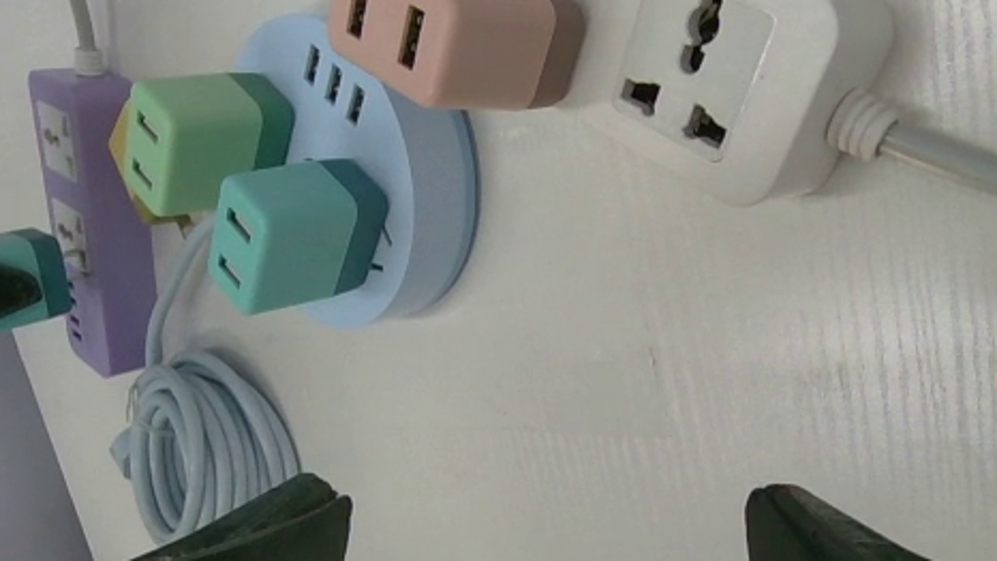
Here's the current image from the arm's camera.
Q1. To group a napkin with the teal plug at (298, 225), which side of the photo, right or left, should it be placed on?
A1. left

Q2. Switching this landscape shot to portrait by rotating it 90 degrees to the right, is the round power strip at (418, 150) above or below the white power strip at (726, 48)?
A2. above

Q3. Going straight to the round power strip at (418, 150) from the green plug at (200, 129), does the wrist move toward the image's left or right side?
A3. right

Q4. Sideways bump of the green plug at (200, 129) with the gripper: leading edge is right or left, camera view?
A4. left

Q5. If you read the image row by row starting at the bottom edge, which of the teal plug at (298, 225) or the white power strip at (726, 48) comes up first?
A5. the teal plug

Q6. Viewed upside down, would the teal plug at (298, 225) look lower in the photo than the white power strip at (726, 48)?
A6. no

